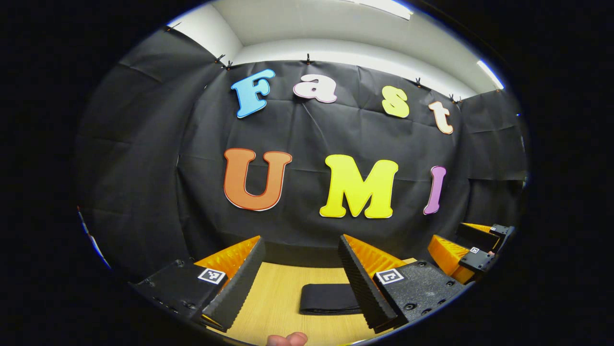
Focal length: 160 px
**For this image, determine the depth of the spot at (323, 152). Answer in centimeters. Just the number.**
63.9

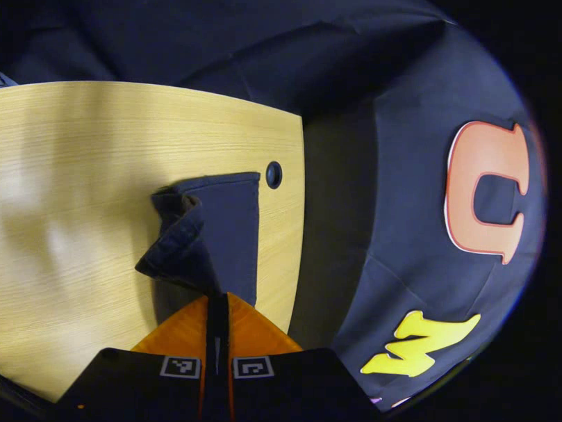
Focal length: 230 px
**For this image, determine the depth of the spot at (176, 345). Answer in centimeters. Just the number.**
7.4

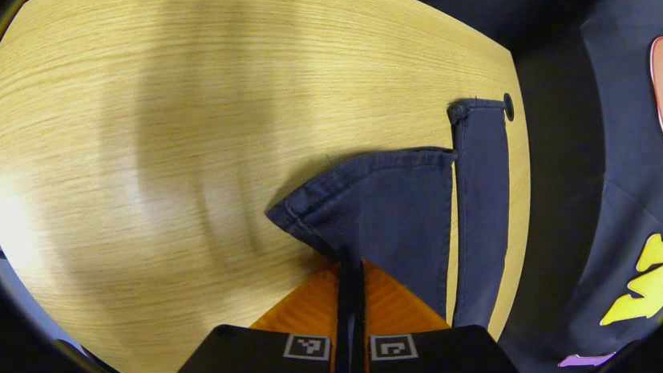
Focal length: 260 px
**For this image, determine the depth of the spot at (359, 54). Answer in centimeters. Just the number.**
17.3

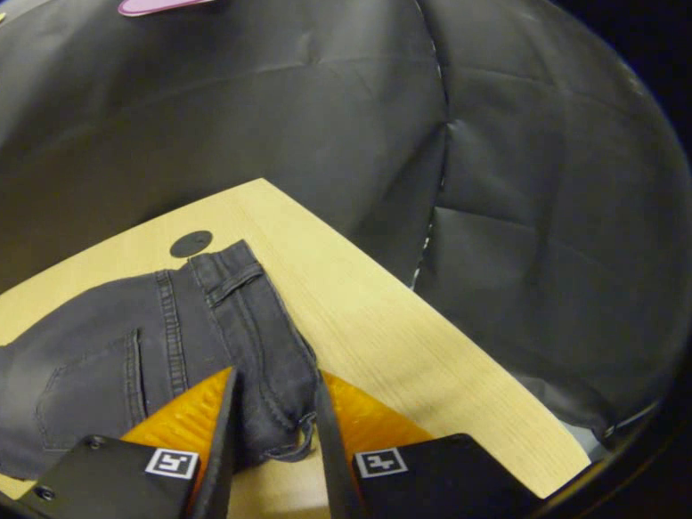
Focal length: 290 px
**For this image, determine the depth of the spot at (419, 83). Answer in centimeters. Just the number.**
44.3

